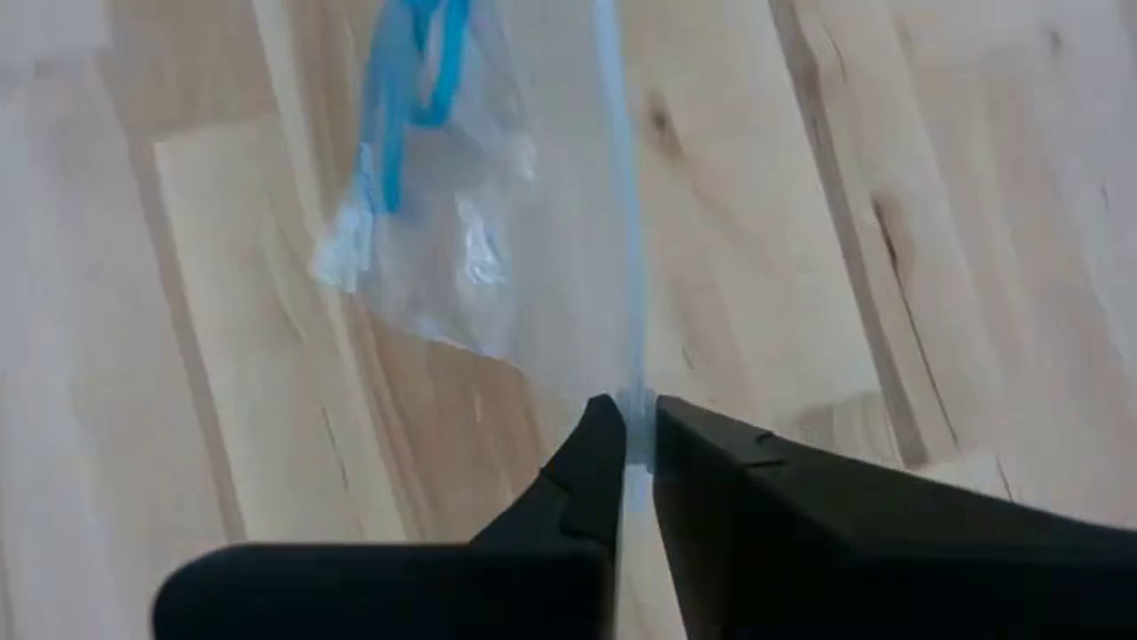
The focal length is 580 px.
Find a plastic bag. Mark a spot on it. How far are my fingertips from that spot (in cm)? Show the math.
Where the fingertips would meet: pixel (628, 422), depth ~ 10.9 cm
Plastic bag: pixel (484, 240), depth ~ 19.6 cm
Forward = object depth - fingertip depth = 19.6 - 10.9 = 8.7 cm
Right of the fingertips ~ -4.0 cm
Down from the fingertips ~ -4.7 cm
Distance = sqrt(forward**2 + right**2 + down**2) = sqrt(8.7**2 + (-4.0)**2 + (-4.7)**2) = 10.7 cm
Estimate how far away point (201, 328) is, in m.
0.19
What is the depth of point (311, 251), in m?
0.19
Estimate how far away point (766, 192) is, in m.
0.20
